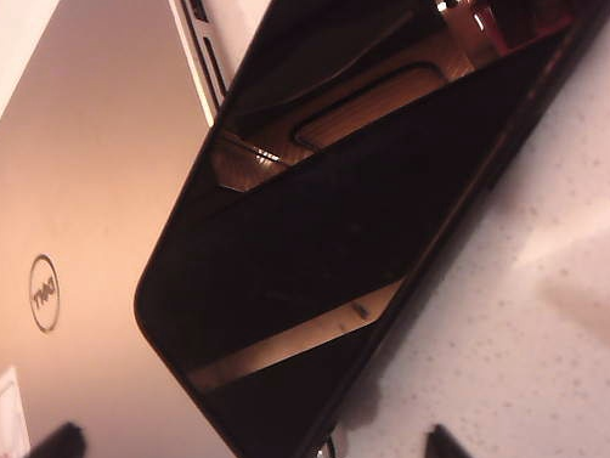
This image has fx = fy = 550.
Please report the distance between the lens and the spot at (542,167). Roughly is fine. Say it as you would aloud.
thirteen centimetres
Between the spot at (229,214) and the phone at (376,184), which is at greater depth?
the spot at (229,214)
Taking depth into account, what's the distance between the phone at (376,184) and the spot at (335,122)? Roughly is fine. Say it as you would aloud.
two centimetres
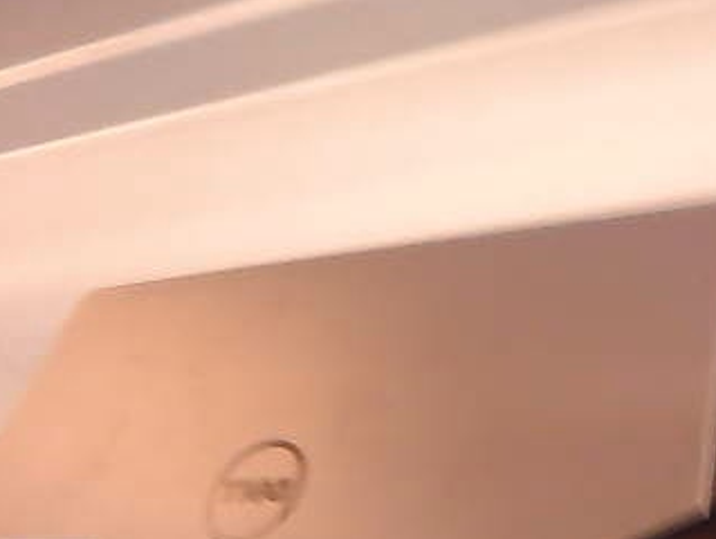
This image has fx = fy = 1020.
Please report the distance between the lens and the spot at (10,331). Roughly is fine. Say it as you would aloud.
fifty-eight centimetres
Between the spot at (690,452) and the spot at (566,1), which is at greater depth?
the spot at (566,1)
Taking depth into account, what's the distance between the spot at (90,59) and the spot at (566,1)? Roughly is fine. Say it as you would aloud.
thirty centimetres
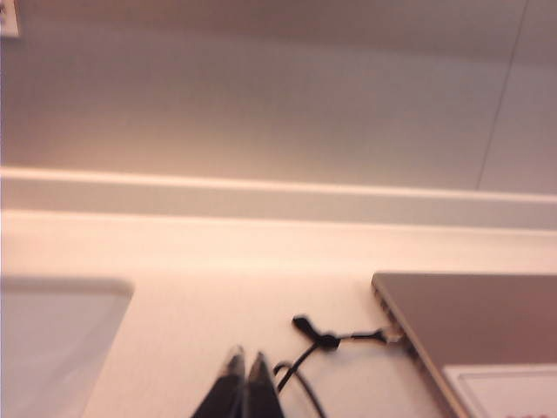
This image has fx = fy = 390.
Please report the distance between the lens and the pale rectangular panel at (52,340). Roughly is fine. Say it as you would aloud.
thirty centimetres
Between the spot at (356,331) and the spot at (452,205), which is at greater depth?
the spot at (452,205)
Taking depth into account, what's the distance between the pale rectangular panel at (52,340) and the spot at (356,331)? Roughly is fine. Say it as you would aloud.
twenty-four centimetres
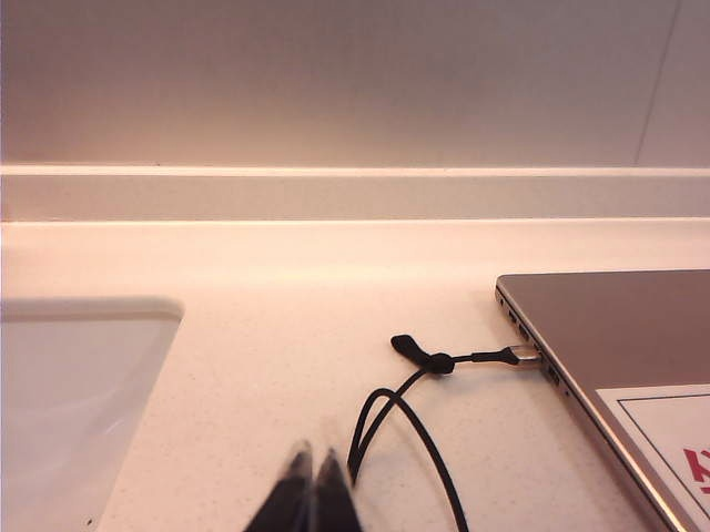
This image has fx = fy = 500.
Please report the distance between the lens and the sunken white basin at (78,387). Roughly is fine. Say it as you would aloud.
twenty-nine centimetres
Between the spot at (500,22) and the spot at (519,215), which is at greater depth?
the spot at (519,215)
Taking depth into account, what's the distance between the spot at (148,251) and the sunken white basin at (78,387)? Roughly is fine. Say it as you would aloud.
eighteen centimetres
